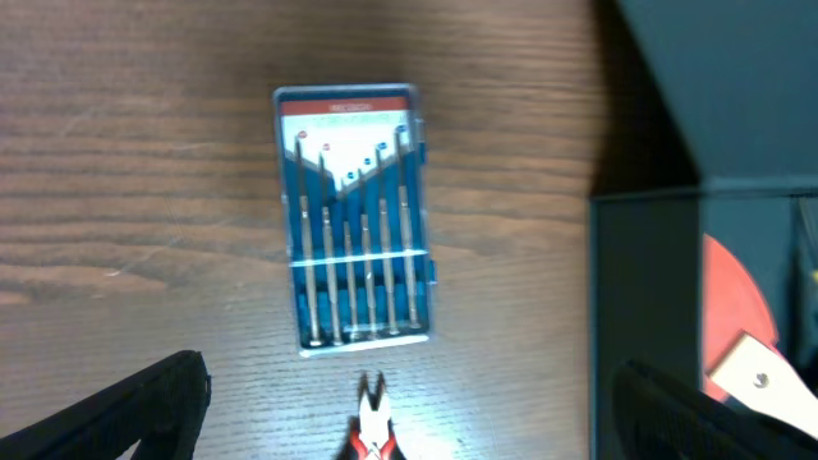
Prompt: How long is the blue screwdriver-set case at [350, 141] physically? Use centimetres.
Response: About 13.6 centimetres.

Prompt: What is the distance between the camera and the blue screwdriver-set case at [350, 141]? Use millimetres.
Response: About 215 millimetres.

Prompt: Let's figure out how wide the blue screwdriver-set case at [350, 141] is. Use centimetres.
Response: About 7.1 centimetres.

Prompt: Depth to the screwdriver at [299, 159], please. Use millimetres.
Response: About 209 millimetres.

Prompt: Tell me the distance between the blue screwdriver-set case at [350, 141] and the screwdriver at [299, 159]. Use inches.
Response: About 1.1 inches.

